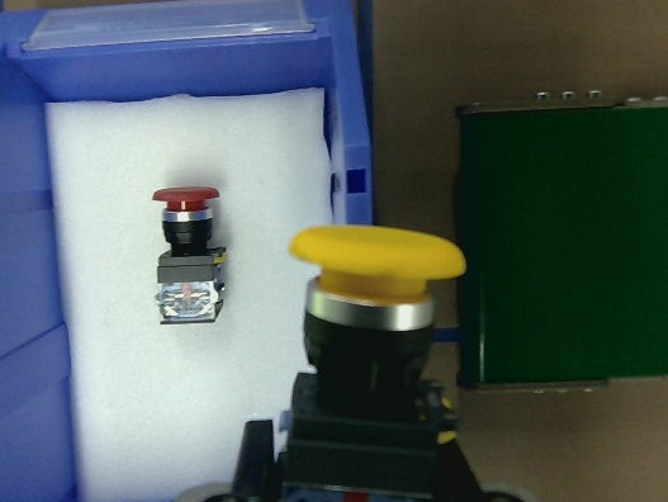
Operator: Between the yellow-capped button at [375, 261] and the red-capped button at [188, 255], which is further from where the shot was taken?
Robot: the red-capped button
